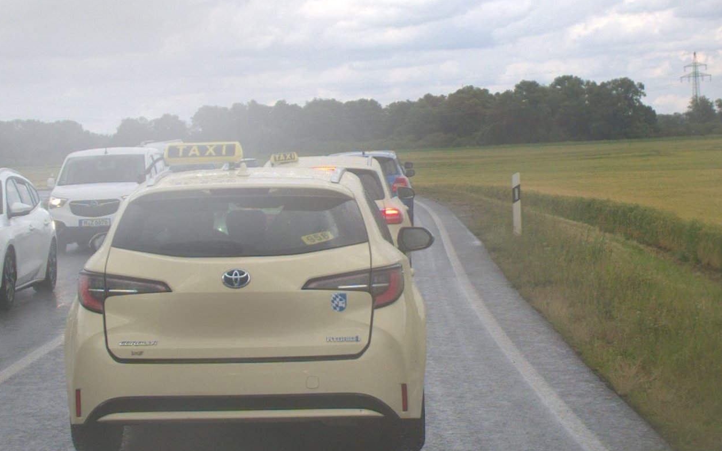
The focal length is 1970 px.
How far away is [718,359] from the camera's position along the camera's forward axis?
13.9 metres

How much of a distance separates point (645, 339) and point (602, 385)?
2.26 meters

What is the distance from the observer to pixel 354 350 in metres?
8.79

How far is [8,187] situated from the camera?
72.1 ft

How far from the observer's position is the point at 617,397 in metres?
12.4

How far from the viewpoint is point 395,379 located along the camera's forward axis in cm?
880

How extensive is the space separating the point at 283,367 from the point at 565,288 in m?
12.0

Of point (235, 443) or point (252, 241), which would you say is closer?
point (252, 241)

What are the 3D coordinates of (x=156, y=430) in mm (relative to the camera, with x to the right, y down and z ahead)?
(-910, 904, 8746)

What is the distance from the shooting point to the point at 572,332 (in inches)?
640

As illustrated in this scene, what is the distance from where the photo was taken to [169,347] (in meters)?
8.80

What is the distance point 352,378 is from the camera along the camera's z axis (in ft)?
28.6

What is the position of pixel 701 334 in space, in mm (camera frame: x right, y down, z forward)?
(2503, 794, 14610)

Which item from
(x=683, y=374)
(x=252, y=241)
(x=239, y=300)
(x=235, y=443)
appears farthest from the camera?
(x=683, y=374)

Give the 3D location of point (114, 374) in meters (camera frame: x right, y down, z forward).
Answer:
(-1.11, 0.67, 8.81)

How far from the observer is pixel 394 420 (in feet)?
29.3

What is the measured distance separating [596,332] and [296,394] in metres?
7.18

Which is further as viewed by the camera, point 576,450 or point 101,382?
point 576,450

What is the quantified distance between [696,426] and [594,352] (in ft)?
13.5

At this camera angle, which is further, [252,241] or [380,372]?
[252,241]

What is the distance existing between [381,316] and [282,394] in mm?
564

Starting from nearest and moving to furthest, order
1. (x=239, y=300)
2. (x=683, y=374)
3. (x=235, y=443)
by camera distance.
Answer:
(x=239, y=300)
(x=235, y=443)
(x=683, y=374)

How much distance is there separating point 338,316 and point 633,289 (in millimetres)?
11054
